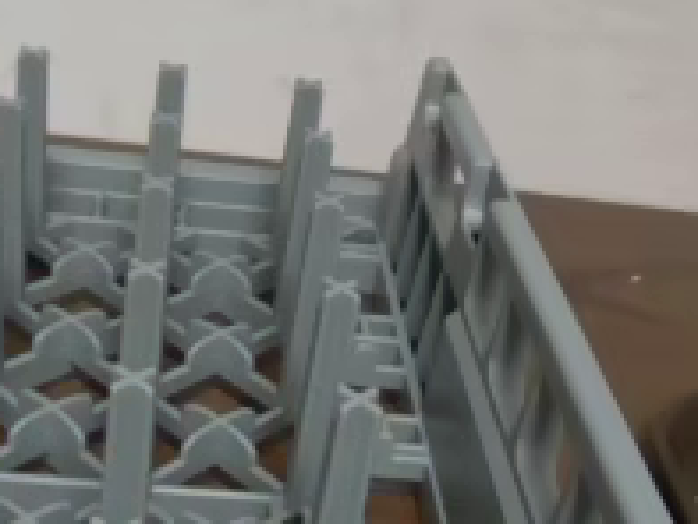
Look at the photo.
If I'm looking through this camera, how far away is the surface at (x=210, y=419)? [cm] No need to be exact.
That's 38 cm.
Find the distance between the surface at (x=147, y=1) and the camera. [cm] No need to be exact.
It's about 58 cm away.
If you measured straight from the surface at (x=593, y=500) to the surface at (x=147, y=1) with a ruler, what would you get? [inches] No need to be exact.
Roughly 16 in.
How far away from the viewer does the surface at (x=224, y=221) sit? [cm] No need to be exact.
Approximately 51 cm.
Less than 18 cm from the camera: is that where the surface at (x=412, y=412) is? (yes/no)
no
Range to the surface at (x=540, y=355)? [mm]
The surface at (x=540, y=355) sits about 300 mm away.
